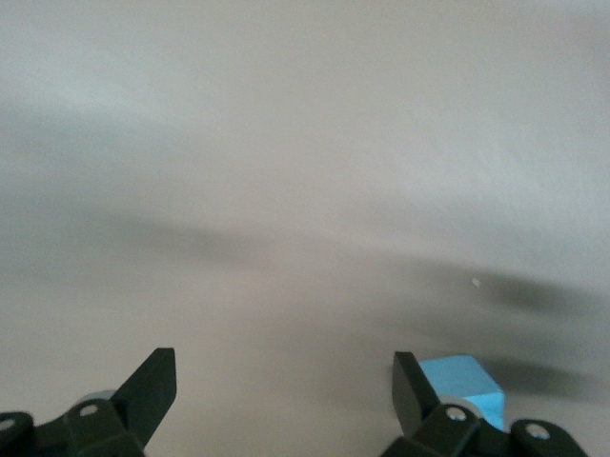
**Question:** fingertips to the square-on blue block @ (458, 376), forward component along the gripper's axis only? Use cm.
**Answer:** 14.8 cm or so.

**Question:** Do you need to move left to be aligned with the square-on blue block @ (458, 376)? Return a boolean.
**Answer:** False

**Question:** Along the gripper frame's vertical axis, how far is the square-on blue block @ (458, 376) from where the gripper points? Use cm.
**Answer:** It's 7.6 cm down.

